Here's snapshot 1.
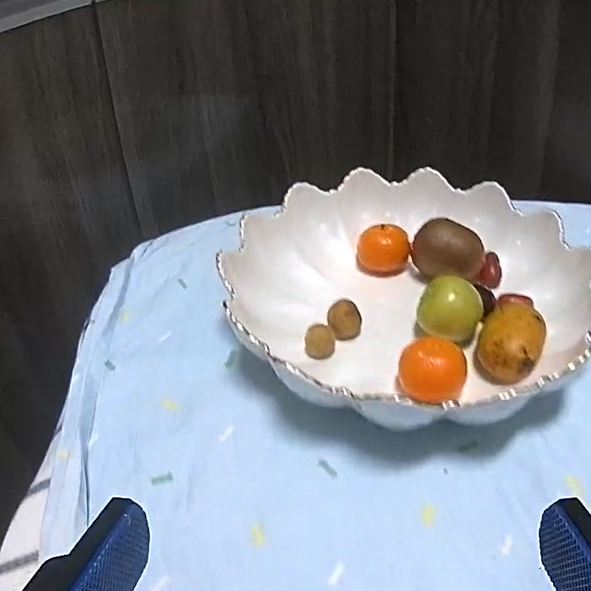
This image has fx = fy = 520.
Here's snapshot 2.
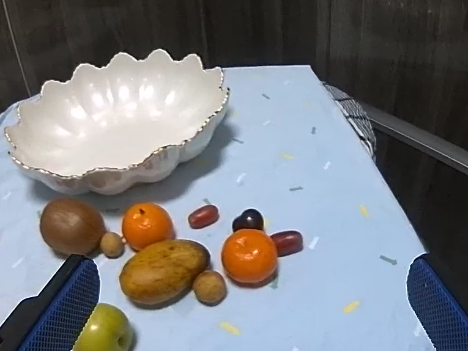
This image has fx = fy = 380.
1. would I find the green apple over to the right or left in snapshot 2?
left
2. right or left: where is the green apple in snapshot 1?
right
